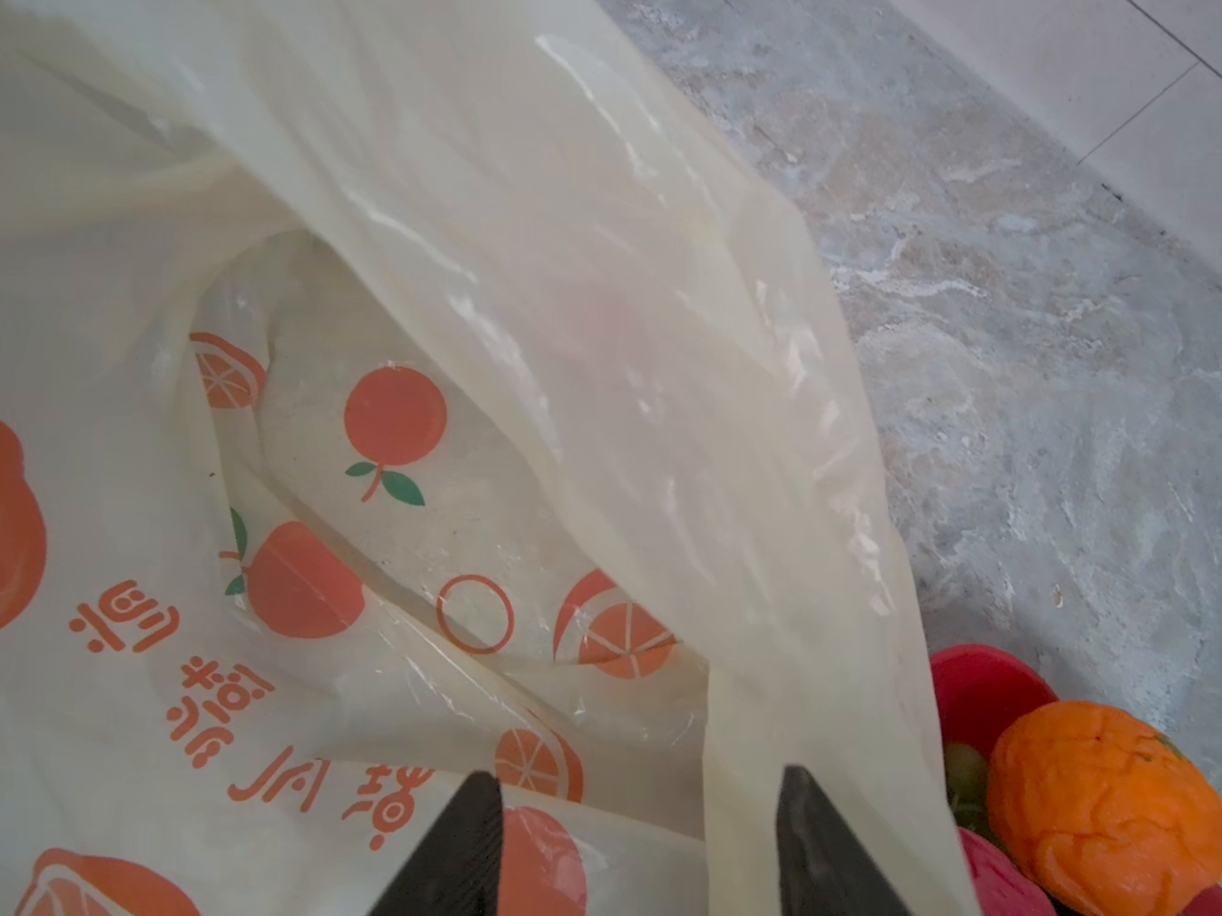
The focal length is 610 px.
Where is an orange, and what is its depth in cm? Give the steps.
Pixel: (1106, 812)
Edge pixels: (1035, 880), (1174, 745)
Size in the image = √((1174 - 1035)² + (880 - 745)²) = 194 px
Actual size ≈ 6.9 cm
Distance from the camera = focal length · actual size / size in the image = 610 · 6.9 / 194 = 21.7 cm
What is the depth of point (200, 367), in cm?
25.6
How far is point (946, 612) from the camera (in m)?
0.323
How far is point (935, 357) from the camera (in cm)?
37.3
